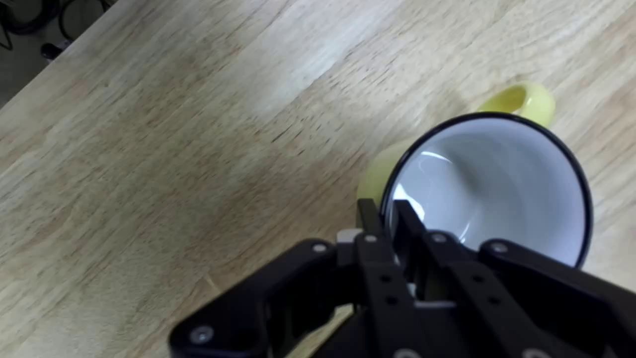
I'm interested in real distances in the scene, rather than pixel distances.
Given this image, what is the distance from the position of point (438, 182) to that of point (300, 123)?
10.0 centimetres

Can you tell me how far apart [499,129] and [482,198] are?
0.065 metres

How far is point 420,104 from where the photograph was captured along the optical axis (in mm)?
247

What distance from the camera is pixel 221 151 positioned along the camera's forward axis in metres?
0.255

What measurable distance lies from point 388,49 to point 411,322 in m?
0.210

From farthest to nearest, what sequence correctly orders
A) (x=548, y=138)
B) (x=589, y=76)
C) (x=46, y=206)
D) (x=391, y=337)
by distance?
1. (x=46, y=206)
2. (x=589, y=76)
3. (x=548, y=138)
4. (x=391, y=337)

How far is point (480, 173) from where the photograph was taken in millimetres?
204

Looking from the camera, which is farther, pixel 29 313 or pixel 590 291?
pixel 29 313

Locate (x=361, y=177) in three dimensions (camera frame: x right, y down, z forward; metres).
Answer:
(0.029, -0.002, 0.249)

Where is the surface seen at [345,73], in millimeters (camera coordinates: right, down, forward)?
(17, -74, 250)

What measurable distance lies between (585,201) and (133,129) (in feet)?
0.882

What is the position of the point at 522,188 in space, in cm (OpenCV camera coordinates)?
(10.1, 0.4, 18.2)

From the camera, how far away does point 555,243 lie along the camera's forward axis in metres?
0.169

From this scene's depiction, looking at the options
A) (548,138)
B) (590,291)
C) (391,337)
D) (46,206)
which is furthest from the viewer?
(46,206)

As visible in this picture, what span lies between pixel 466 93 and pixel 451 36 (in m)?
0.040

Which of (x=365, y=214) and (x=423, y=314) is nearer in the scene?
(x=423, y=314)

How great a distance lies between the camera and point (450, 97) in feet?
0.808

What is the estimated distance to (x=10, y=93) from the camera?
949mm

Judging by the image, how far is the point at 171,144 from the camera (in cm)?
25.7

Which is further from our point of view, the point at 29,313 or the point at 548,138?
the point at 29,313

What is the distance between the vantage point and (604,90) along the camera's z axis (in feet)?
0.792

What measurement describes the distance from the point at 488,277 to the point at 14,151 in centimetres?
31.7

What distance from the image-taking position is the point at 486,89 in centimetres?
24.5
